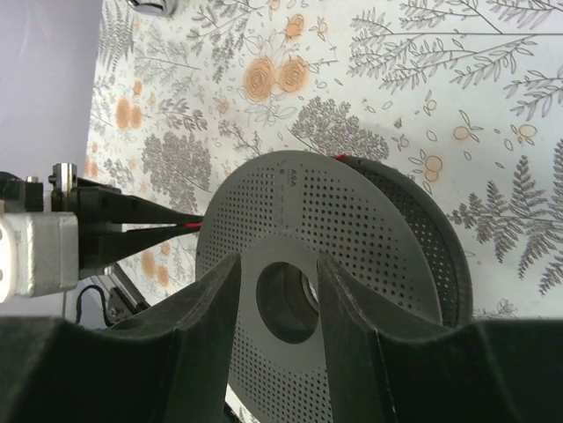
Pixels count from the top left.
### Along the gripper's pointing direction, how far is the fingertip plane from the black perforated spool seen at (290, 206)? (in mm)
63 millimetres

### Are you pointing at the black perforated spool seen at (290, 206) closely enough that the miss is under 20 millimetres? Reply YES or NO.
NO

